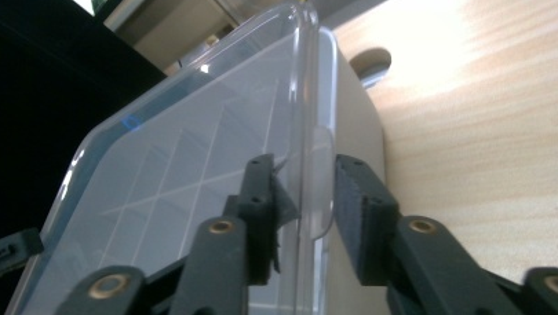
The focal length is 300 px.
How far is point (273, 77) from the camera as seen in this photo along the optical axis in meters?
0.18

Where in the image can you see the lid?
(192,164)

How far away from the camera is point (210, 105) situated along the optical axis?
225 mm

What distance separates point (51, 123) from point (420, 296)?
5.421ft

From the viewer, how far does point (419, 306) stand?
60 millimetres

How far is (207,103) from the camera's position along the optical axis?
227 mm

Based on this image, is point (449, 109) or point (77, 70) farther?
point (77, 70)

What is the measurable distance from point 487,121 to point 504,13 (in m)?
0.08

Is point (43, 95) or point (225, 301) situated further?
point (43, 95)

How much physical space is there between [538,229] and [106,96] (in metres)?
1.57

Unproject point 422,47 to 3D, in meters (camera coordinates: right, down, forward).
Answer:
(0.106, -0.082, 0.222)

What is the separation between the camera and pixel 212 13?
1.19m

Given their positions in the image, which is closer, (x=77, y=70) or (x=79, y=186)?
(x=79, y=186)

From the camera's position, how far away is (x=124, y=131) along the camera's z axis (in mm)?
299

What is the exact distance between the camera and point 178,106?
256mm

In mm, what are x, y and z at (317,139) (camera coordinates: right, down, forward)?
(13, -6, 105)

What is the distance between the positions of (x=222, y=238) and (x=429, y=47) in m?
0.22

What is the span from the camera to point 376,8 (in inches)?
10.87
